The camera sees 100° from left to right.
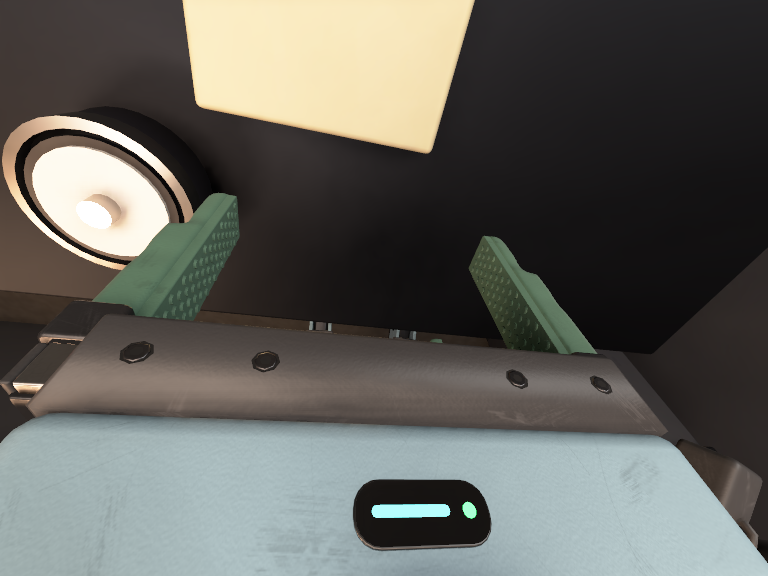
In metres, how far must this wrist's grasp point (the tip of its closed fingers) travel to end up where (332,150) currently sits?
0.194

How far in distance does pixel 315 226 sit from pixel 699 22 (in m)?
0.379

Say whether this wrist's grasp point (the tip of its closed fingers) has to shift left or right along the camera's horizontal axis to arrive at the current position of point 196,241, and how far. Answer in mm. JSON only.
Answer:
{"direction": "left", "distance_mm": 51}

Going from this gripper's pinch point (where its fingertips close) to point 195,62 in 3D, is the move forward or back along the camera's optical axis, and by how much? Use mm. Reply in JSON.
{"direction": "forward", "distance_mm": 60}

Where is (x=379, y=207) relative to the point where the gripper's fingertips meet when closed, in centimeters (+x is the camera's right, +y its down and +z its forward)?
(0.4, -6.2, 19.6)

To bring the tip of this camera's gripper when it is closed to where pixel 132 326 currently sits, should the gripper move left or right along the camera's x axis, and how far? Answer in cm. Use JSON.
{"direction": "left", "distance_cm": 3.6}

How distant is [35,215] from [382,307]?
0.346m

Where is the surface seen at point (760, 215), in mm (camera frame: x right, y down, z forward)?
(453, -87, 388)

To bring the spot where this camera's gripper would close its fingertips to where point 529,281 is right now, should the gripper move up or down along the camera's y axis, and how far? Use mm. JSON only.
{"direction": "down", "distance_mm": 22}

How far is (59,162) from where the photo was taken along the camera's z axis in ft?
0.801

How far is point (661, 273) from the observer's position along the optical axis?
0.435 metres

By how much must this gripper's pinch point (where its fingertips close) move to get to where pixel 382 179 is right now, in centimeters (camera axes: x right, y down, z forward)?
(0.7, -8.6, 17.8)

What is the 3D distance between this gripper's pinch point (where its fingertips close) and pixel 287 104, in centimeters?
14.5

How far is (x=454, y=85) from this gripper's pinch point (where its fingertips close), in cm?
21.2

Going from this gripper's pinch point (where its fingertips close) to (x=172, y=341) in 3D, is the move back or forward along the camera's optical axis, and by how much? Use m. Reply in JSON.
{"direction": "back", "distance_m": 0.093}

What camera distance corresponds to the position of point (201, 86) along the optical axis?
21.9 cm

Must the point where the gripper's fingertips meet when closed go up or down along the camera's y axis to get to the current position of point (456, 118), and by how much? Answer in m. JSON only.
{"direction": "up", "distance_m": 0.132}

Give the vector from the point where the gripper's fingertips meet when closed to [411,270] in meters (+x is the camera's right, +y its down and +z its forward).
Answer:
(0.043, 0.003, 0.252)

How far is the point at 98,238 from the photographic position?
0.284 m

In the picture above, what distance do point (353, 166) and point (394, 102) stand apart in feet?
0.309
